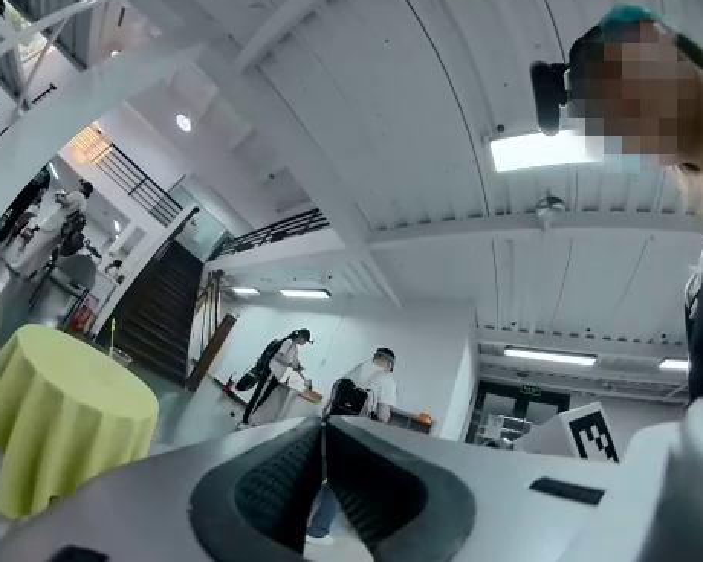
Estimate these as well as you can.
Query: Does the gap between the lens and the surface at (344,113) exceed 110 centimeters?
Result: yes
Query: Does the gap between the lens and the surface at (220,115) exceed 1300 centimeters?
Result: no
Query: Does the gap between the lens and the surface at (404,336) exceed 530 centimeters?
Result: no
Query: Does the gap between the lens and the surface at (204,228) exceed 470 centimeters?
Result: yes
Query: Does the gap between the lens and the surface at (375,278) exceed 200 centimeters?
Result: yes
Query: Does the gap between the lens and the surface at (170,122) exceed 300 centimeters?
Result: yes
